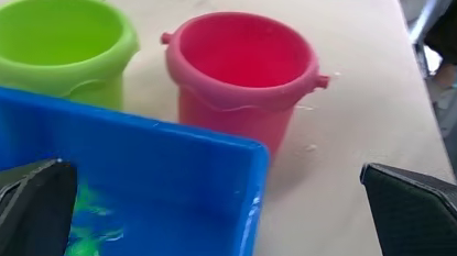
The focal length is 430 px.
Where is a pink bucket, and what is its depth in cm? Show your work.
Position in the image: (237, 93)
Edges: (168, 49), (300, 98)
Size in pixels = sqrt((300 - 168)^2 + (98 - 49)^2) = 141 px
Real size ≈ 10.2 cm
Distance from the camera = focal length * real size / size in pixels = 430 * 10.2 / 141 = 31.1 cm
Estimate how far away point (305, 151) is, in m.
0.392
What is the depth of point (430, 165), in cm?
39.3
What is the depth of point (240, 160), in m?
0.261
